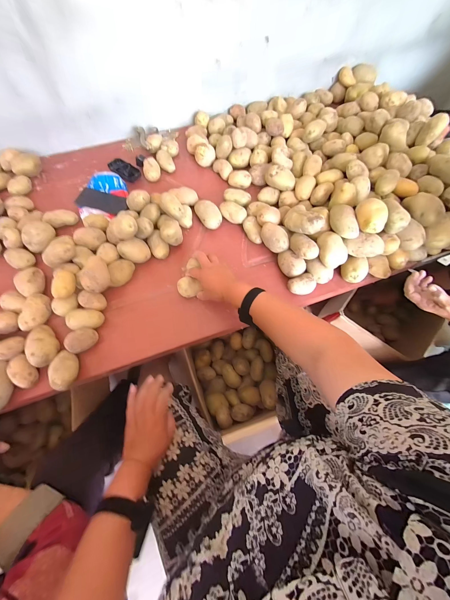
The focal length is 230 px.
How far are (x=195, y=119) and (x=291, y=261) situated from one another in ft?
2.118

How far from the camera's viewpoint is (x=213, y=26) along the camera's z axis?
63.7 cm

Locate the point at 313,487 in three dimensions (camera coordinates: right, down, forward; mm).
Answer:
(82, 173, 209)

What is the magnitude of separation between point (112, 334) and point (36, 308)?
173 millimetres

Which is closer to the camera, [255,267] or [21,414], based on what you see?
[255,267]

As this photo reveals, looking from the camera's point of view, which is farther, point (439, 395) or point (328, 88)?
point (328, 88)

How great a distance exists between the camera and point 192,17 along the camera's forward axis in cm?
60.9

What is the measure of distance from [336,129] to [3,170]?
1084 millimetres

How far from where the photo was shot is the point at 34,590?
11.05 inches

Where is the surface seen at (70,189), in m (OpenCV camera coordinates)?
(-0.480, -0.346, 0.709)

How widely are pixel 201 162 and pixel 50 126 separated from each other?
0.470 meters

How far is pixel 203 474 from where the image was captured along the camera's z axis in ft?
1.404

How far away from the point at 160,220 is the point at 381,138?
67.2 centimetres

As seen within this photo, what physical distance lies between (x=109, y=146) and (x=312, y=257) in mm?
770

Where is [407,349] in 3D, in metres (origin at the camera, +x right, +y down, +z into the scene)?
(0.678, 0.185, 0.846)

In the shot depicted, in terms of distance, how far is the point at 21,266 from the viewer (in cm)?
57.6

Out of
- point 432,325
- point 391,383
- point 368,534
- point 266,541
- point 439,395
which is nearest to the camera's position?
point 368,534

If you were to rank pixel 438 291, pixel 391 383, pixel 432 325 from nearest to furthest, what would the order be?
1. pixel 391 383
2. pixel 438 291
3. pixel 432 325

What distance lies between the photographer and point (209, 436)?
0.498 meters

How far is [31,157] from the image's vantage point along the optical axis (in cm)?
68.9

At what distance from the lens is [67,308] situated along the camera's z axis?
528 millimetres

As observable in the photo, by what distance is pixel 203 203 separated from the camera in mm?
648
